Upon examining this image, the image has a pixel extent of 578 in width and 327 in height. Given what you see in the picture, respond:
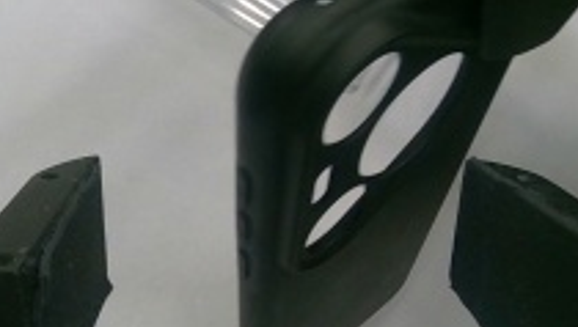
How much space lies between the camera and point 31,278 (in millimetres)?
69

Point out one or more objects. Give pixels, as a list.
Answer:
- case (353, 179)

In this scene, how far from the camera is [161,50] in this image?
12.25 inches

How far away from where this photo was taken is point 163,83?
299 millimetres

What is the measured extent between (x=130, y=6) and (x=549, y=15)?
0.849 feet

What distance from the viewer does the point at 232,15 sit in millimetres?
344

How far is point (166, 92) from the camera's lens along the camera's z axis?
297 mm

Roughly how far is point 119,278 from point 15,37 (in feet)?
0.452

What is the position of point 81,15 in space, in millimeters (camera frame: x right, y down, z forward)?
(-109, -78, 307)

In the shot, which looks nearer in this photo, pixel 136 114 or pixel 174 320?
pixel 174 320

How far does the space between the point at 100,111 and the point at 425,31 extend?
0.201 m

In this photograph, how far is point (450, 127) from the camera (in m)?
0.164

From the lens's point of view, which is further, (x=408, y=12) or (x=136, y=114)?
(x=136, y=114)

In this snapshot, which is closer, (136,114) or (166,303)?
(166,303)

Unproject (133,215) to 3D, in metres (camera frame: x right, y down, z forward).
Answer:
(-0.067, 0.023, 0.251)

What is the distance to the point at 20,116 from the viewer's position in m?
0.259

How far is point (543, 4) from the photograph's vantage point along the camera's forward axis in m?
0.105

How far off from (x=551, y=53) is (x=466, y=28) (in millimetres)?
356
